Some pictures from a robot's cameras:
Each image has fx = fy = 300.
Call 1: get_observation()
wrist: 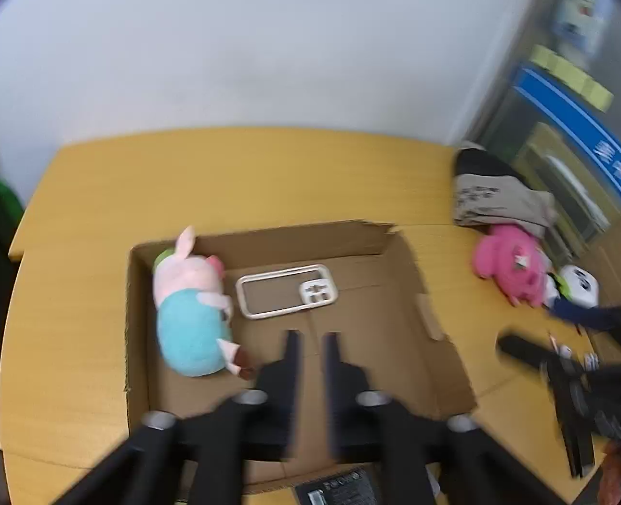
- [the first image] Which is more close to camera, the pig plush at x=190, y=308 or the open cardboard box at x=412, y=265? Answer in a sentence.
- Between the pig plush at x=190, y=308 and the open cardboard box at x=412, y=265, the lens is nearest to the pig plush.
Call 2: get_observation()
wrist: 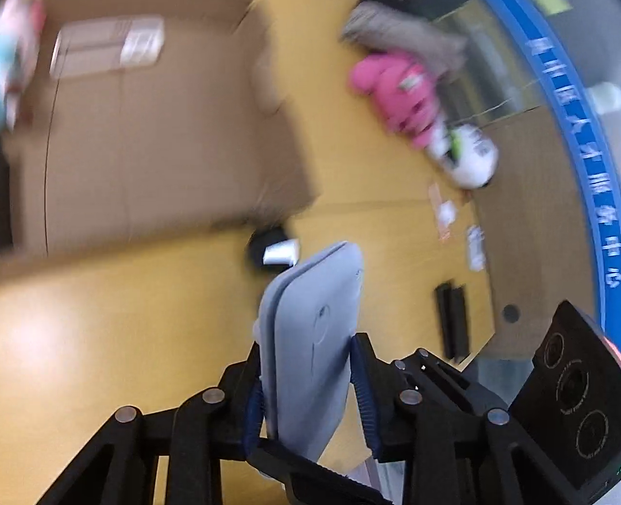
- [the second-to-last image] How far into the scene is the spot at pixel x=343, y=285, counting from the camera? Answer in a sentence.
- In camera coordinates, the spot at pixel x=343, y=285 has a depth of 0.51m.
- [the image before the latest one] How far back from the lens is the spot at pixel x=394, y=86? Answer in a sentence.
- In camera coordinates, the spot at pixel x=394, y=86 has a depth of 0.76m.
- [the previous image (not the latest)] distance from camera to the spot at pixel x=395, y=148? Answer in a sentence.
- Along the camera's viewing axis, the spot at pixel x=395, y=148 is 0.86m out.
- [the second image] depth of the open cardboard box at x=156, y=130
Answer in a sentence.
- The z-distance from the camera to the open cardboard box at x=156, y=130 is 0.29m.
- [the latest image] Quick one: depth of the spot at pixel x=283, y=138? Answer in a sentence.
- Relative to the camera, the spot at pixel x=283, y=138 sits at a depth of 0.34m.
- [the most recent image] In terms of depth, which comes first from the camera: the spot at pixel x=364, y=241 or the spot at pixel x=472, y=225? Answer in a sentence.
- Between the spot at pixel x=364, y=241 and the spot at pixel x=472, y=225, the lens is nearest to the spot at pixel x=364, y=241.
